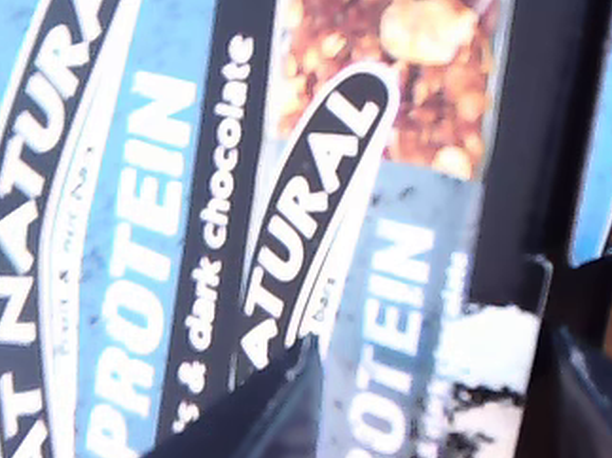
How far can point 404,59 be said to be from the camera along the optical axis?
130 mm

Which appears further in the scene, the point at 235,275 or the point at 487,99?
the point at 235,275

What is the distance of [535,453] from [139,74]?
0.321 feet

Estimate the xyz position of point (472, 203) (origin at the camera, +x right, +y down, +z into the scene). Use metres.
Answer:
(0.025, -0.004, 0.125)

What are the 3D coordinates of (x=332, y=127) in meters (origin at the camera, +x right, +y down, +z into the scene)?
(0.004, -0.017, 0.140)

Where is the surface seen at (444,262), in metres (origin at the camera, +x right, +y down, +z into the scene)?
(0.021, 0.005, 0.129)

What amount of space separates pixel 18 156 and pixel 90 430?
5.8cm

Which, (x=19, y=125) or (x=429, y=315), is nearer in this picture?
(x=429, y=315)

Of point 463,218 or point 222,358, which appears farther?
point 222,358

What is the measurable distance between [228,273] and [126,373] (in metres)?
0.033

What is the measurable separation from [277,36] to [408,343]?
56mm

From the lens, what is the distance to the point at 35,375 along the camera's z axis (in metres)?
0.188

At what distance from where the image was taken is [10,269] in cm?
19.1

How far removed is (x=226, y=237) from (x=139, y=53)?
0.040m

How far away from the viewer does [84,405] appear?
0.180m

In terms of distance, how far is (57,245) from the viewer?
0.182 m

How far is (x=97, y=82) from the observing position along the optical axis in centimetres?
17.2

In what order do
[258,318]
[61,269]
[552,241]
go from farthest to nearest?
[61,269], [258,318], [552,241]

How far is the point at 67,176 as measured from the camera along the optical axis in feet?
0.586

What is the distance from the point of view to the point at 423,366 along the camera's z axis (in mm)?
133

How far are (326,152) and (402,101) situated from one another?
1.6cm

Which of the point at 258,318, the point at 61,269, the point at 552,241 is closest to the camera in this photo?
the point at 552,241

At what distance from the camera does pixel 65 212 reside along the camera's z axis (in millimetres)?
180
